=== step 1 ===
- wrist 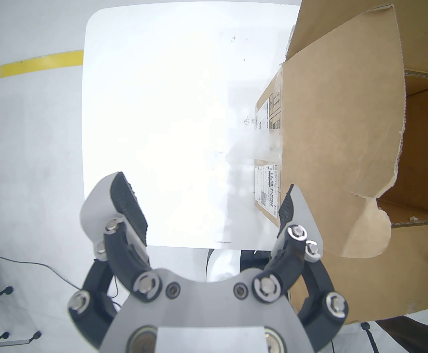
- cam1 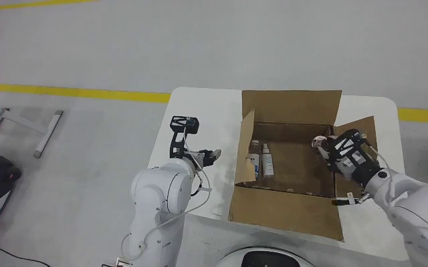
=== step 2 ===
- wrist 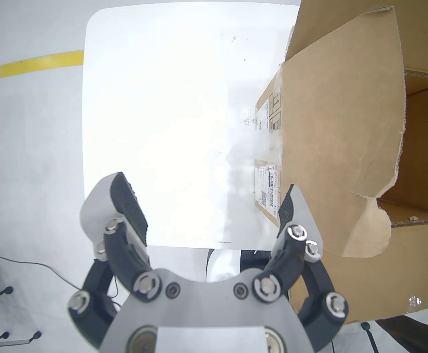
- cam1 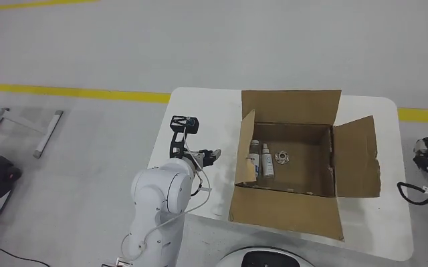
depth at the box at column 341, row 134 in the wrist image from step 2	142 mm
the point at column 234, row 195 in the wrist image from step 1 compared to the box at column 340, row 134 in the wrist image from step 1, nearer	The box at column 340, row 134 in the wrist image from step 1
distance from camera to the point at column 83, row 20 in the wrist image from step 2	923 mm
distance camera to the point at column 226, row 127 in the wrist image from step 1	377 mm
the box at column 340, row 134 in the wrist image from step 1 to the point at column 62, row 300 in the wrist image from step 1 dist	1798 mm
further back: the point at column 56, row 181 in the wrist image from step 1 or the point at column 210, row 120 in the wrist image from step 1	The point at column 56, row 181 in the wrist image from step 1
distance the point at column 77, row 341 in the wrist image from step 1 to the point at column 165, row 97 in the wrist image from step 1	1896 mm
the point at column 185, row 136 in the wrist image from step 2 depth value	382 mm
